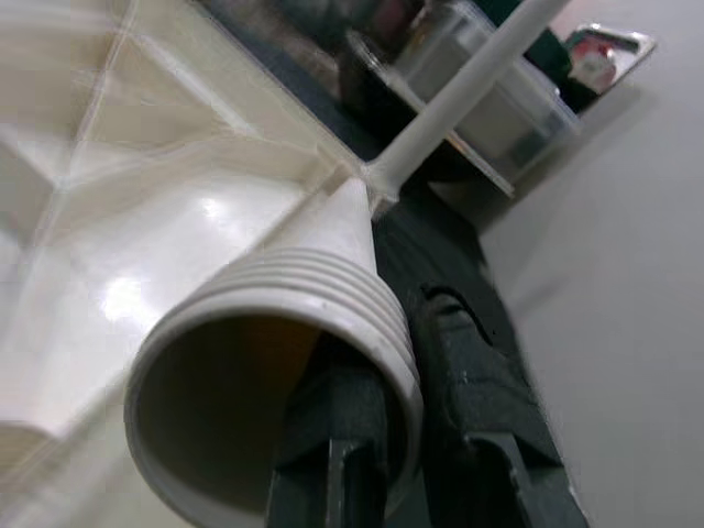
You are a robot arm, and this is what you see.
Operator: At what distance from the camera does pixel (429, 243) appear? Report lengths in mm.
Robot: I'd say 521 mm.
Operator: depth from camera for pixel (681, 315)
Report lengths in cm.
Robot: 39.9 cm.
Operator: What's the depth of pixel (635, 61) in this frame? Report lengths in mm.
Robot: The depth is 634 mm.
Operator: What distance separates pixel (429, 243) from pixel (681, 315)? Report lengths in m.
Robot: About 0.251 m.
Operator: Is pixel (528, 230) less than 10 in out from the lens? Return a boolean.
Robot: false
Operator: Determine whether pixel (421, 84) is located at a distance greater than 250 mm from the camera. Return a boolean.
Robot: true
